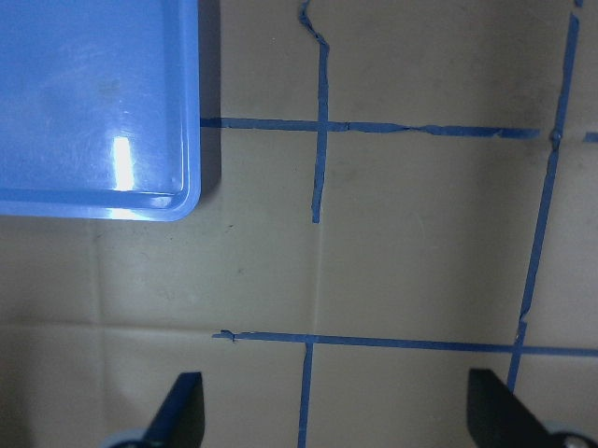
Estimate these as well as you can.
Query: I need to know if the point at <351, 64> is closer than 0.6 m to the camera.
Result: Yes
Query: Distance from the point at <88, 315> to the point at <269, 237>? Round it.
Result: 0.23 m
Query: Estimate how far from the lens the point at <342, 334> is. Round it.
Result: 0.50 m
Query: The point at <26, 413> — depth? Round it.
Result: 0.53 m
